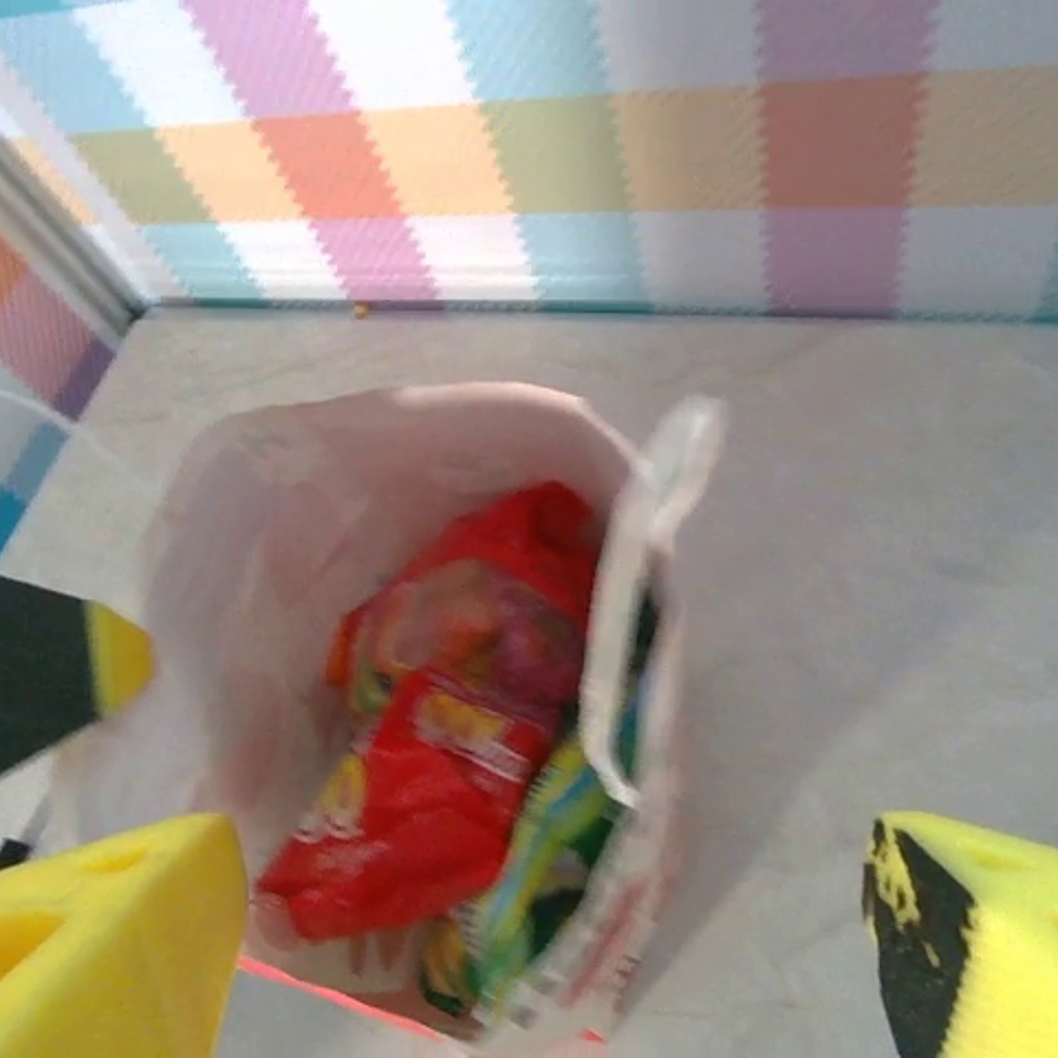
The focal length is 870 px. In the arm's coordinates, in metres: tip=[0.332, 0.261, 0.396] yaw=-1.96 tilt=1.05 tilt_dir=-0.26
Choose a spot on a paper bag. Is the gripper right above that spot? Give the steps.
Paper bag: pixel (296, 505)
Where the gripper would land: (730, 1038)
Error right in the picture ≈ -0.141 m
Error up in the picture ≈ 0.181 m
Picture right, in the arm's axes = (cos(yaw), sin(yaw)) = (cos(-1.96), sin(-1.96)) = (-0.379, -0.925)
Picture up, in the arm's axes = (-sin(yaw), cos(yaw)) = (0.925, -0.379)
Move = error right · picture right + error up · picture up = -0.141 · (-0.379, -0.925) + 0.181 · (0.925, -0.379) = (0.221, 0.062) m
New position = tip + move = (0.332, 0.261) + (0.221, 0.062) = (0.553, 0.323) m
Distance to move = √(0.221² + 0.062²) = 0.230 m
Lined up (within 0.02 m)? 0.230 ≥ 0.02, so no
